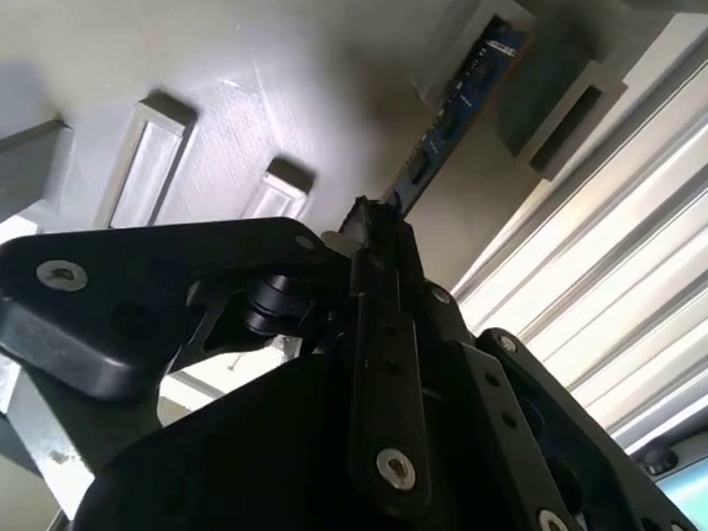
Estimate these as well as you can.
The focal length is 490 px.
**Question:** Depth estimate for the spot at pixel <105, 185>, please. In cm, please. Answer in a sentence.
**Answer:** The spot at pixel <105, 185> sits 18.5 centimeters from the camera.

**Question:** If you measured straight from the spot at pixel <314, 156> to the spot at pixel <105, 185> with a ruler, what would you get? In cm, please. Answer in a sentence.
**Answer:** As the crow flies, the spot at pixel <314, 156> to the spot at pixel <105, 185> is 8.1 centimeters.

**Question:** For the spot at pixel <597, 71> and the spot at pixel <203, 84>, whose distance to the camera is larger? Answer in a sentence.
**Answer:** Depth comparison of the spot at pixel <597, 71> and the spot at pixel <203, 84>: the farther is the spot at pixel <203, 84>.

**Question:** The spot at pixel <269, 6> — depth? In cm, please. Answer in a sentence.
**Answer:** The spot at pixel <269, 6> appears at a camera distance of 15.4 centimeters.

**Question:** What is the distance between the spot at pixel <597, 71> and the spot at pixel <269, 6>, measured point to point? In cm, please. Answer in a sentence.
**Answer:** Measured point to point, the spot at pixel <597, 71> and the spot at pixel <269, 6> are 10.2 centimeters apart.

